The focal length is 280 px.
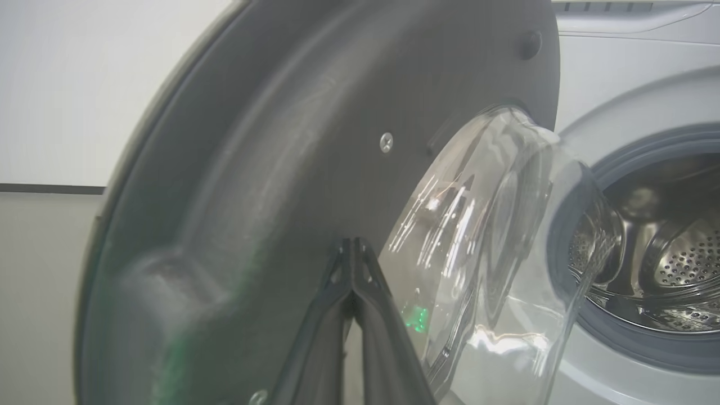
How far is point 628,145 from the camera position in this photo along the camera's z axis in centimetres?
33.7

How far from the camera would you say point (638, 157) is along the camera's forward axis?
0.335m

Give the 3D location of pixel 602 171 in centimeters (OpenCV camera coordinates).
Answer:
(32.5, -6.4, 36.2)

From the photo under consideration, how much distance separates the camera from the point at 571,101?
354mm

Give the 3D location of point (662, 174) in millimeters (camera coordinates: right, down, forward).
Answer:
(377, -55, 328)

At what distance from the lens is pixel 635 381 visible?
400 mm

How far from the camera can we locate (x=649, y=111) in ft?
1.028

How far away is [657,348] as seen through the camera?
37.7 centimetres

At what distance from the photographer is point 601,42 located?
31.9 cm

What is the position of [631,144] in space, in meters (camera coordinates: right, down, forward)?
(0.342, -0.094, 0.335)

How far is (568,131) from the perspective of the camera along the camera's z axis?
1.200ft

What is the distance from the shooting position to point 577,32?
1.086 feet
